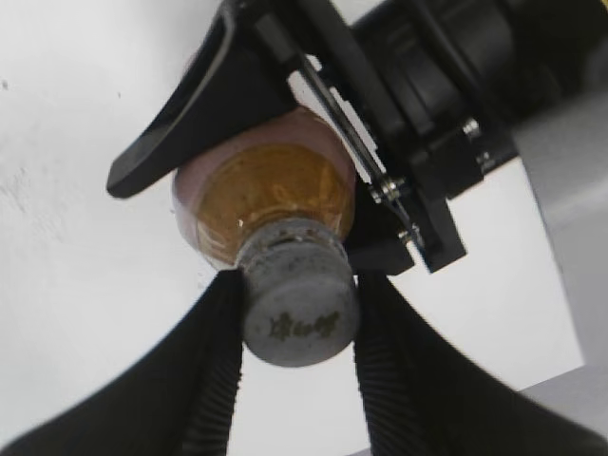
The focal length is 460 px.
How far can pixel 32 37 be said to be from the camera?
0.259m

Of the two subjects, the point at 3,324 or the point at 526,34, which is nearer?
the point at 526,34

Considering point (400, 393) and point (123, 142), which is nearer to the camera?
point (400, 393)

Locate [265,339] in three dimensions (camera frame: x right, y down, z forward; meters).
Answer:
(-0.009, 0.029, 0.105)

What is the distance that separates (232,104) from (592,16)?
0.089 meters

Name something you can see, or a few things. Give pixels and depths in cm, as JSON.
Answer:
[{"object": "cap", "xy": [295, 302], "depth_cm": 10.1}]

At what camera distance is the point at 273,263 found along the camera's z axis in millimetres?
103

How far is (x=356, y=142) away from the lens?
153 millimetres

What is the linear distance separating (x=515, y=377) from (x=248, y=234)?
464mm

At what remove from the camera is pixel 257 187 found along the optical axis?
5.08 inches

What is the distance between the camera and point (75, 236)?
1.036 ft

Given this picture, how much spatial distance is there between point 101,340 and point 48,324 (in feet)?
0.126

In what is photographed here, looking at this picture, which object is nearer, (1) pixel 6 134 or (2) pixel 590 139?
(2) pixel 590 139

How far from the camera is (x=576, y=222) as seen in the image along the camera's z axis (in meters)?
0.079

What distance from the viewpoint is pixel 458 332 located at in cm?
44.0

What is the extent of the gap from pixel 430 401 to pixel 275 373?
0.370 meters

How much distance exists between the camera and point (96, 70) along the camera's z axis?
0.897 ft

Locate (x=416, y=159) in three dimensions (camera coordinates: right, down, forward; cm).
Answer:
(2.9, -1.3, 12.1)
